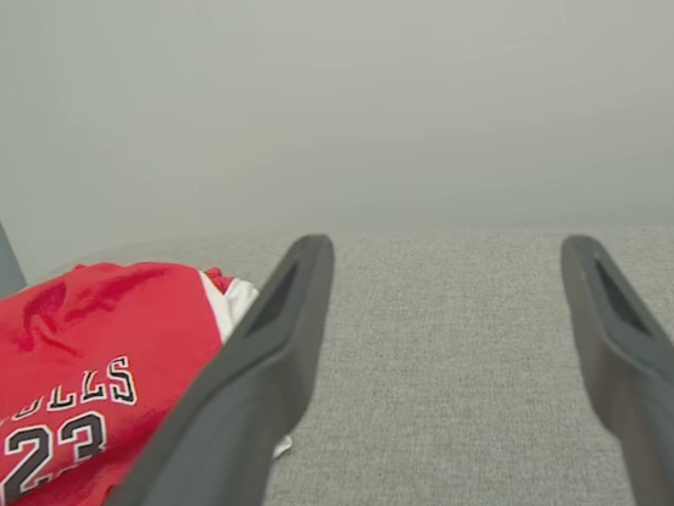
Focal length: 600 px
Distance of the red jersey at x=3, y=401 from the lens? 29.2 centimetres
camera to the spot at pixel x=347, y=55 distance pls 67.2 centimetres
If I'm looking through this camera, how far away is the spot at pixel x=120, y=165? 82.4 centimetres
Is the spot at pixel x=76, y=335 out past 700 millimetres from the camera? No
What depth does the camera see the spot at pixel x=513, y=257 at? 38.1 centimetres
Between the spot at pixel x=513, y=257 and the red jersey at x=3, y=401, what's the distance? 27.9 centimetres
